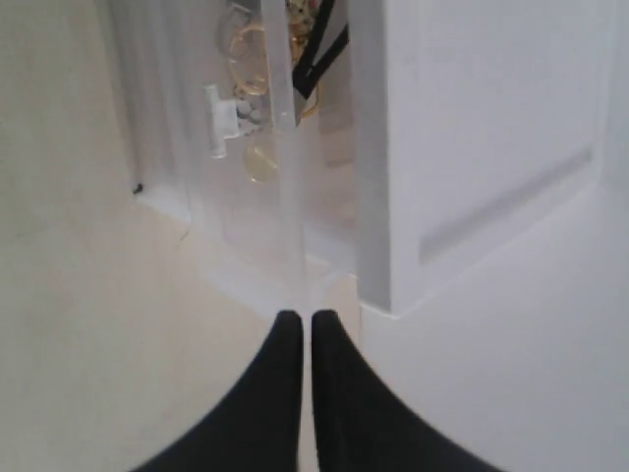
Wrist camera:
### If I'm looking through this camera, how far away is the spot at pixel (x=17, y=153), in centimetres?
31 centimetres

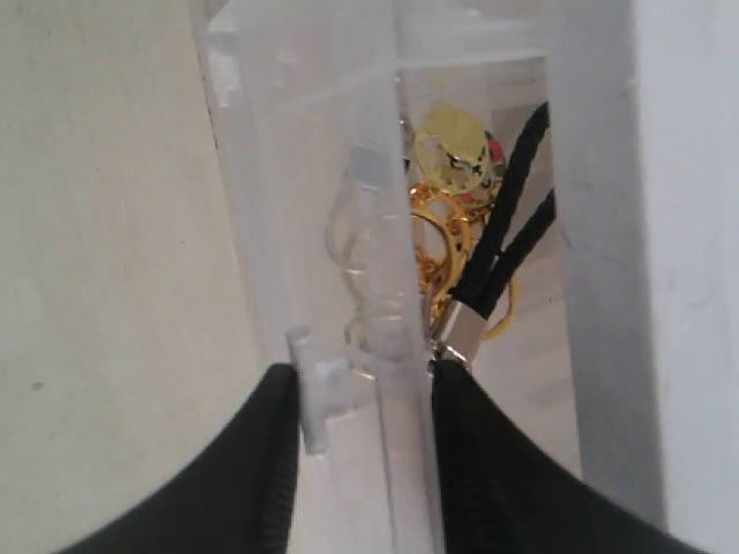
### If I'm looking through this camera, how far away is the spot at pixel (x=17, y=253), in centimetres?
26 centimetres

